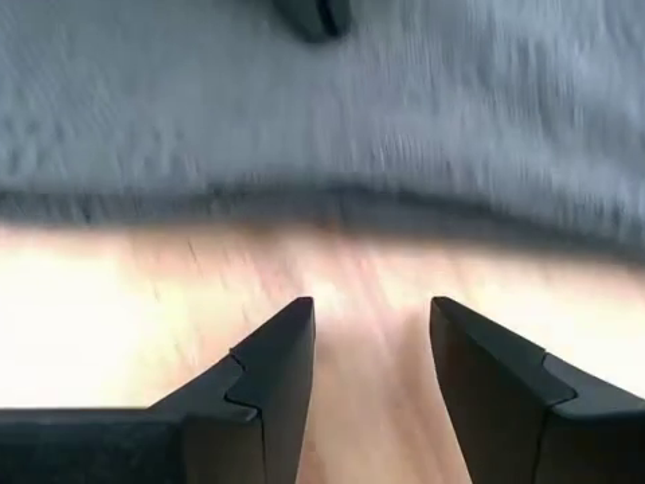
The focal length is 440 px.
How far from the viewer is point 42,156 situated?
122 mm

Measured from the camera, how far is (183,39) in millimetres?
142

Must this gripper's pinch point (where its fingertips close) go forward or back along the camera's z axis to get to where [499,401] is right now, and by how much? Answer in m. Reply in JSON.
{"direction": "back", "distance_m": 0.039}

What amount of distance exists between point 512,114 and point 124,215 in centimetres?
12.1

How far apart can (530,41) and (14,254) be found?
16.9cm

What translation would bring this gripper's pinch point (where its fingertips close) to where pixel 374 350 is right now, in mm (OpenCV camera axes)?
(0, 11, 12)

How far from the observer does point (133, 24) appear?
142mm

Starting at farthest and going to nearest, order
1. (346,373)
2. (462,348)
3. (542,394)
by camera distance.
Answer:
1. (346,373)
2. (462,348)
3. (542,394)

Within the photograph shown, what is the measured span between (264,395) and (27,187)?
9.9cm

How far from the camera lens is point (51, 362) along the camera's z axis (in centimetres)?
11.6

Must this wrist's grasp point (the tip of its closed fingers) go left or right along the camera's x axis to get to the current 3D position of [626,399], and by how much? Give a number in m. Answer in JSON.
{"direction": "right", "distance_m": 0.028}

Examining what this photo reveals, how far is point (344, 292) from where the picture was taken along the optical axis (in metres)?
0.125

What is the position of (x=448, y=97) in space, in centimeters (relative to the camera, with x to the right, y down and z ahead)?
(4.0, -4.6, 13.6)

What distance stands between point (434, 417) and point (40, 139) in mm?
133

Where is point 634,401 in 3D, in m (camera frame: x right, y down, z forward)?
(0.044, 0.022, 0.059)

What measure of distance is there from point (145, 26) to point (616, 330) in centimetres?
17.6

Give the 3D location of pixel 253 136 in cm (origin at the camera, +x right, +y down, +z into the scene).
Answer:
(-2.0, -3.1, 12.9)

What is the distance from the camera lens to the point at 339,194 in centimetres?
12.9

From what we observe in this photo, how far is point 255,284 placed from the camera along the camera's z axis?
4.91 inches

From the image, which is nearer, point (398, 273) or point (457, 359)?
point (457, 359)

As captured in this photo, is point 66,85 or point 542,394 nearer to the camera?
point 542,394

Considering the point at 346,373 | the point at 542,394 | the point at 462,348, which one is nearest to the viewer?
the point at 542,394

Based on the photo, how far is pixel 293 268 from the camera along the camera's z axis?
12.7 centimetres

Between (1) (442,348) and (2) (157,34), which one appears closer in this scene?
(1) (442,348)

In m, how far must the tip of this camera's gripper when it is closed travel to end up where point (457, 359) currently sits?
0.026

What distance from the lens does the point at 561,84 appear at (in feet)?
0.444

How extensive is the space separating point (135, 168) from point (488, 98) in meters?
0.109
